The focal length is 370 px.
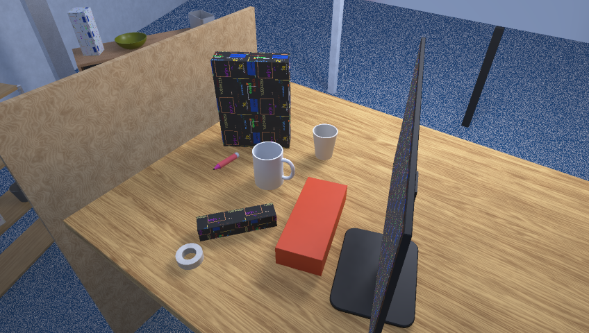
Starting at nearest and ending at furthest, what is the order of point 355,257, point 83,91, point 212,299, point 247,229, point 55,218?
point 212,299, point 355,257, point 247,229, point 83,91, point 55,218

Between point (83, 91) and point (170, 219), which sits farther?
point (83, 91)

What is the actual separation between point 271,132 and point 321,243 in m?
0.43

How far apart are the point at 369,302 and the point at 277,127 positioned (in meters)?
0.57

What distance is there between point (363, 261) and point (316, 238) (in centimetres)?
11.8

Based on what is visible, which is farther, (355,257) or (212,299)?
(355,257)

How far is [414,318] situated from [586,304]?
14.30 inches

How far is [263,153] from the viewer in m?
1.03

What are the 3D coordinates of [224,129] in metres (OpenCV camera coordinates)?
(-0.212, -0.113, 1.124)

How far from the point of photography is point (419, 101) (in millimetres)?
533

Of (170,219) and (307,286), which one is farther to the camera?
(170,219)

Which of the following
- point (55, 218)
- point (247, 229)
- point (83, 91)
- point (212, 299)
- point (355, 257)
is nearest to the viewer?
point (212, 299)

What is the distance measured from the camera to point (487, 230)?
904mm

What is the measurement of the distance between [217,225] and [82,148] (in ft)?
1.67

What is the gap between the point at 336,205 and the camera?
0.89 m

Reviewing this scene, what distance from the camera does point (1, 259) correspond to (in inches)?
72.08

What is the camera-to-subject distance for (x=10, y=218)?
5.563 ft

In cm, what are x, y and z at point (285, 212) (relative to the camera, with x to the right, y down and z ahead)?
(-2.2, 11.8, 94.9)

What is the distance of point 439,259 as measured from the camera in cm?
83.9

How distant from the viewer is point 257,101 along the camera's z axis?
1055mm

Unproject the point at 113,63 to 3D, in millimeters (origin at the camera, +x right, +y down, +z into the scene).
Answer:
(-509, -290, 1042)

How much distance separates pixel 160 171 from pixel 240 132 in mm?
258

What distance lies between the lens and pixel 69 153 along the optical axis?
3.398ft
